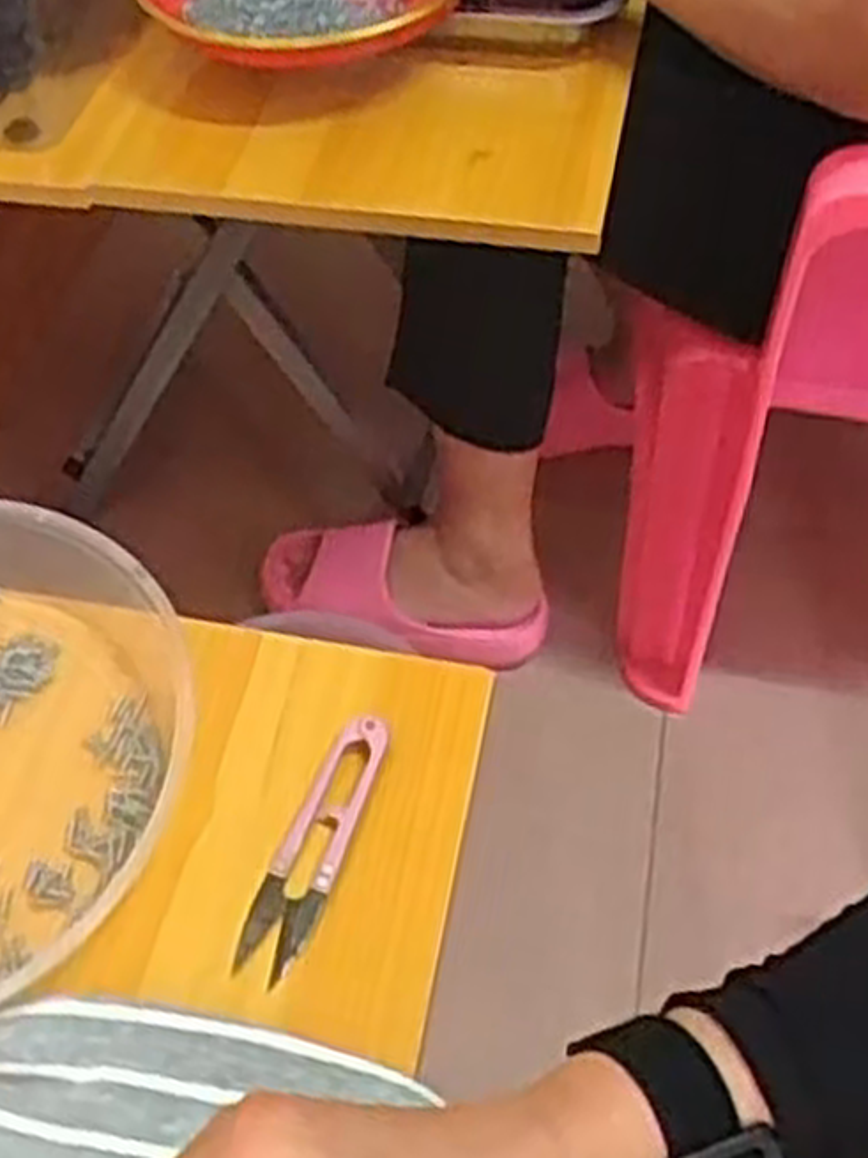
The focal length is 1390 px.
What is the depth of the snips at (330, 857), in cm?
49.2
